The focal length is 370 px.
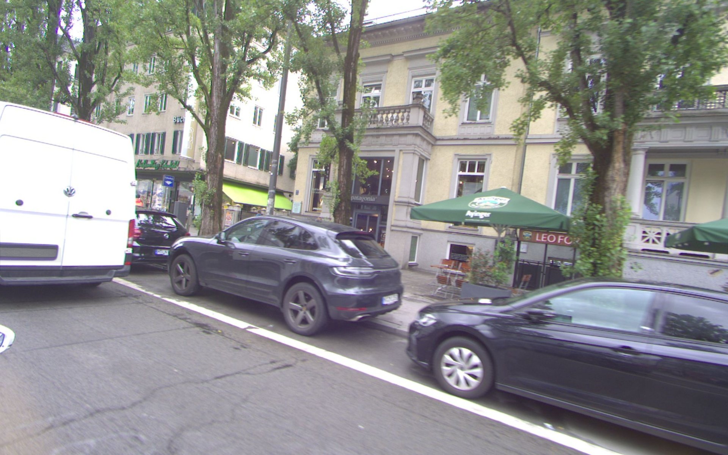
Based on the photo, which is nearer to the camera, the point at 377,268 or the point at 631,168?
the point at 377,268

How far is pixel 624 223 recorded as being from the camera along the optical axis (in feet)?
23.5

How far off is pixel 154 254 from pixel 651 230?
14.8m

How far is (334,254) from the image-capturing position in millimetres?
5244

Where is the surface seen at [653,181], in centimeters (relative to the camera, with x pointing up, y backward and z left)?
(183, -1269, -977)

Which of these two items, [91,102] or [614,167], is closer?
[614,167]

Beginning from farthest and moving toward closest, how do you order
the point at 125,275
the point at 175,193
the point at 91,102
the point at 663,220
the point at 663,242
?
the point at 175,193 > the point at 91,102 > the point at 663,220 > the point at 663,242 > the point at 125,275

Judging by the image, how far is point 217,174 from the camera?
14.4 m

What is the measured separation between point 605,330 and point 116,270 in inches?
253

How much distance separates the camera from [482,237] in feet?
50.1

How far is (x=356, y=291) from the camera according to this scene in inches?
198

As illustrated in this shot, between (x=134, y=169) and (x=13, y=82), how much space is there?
20.1 m

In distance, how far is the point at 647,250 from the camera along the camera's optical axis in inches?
446

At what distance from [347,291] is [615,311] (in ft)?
9.81

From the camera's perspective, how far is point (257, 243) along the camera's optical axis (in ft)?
19.5

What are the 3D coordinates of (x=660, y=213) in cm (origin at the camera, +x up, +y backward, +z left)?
(78, -1242, -979)

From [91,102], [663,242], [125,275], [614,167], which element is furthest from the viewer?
[91,102]

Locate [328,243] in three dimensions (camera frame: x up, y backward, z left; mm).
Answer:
(-81, -5381, 527)

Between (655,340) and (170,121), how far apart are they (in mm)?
30956

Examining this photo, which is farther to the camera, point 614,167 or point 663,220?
point 663,220

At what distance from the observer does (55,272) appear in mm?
5054

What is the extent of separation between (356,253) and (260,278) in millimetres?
1629

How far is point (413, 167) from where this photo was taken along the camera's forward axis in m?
15.3
